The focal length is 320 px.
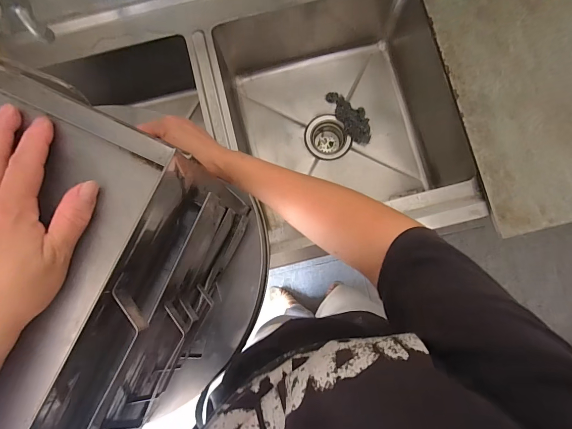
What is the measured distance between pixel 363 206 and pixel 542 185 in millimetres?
424

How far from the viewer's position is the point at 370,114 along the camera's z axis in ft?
2.66

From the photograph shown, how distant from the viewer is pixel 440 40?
0.58 m

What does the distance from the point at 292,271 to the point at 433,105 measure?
2.760ft

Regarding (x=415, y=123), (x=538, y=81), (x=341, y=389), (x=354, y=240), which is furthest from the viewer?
(x=415, y=123)

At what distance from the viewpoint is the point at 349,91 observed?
0.81 m

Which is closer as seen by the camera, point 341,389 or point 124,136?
point 341,389

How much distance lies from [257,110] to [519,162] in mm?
568

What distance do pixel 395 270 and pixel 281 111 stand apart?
62.4cm

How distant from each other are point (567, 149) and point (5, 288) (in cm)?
75.8

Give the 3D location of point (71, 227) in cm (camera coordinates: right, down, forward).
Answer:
(-14.8, 0.9, 22.9)

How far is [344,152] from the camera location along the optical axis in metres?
0.78

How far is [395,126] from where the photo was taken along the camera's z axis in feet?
2.59

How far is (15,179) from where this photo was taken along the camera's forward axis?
22.9cm

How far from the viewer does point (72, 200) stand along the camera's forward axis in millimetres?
231

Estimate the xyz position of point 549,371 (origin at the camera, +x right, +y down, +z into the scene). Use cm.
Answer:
(14.4, 8.6, 17.3)

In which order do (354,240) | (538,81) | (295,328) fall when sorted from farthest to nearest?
(538,81) → (295,328) → (354,240)

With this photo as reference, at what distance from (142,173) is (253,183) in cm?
13.6

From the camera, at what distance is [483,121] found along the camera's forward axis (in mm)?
554

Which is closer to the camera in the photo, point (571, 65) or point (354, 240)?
point (354, 240)

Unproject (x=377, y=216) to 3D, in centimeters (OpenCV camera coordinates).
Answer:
(9.0, 0.2, 31.7)

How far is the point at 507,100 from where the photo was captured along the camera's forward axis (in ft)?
1.82

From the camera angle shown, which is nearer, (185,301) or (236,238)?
(185,301)
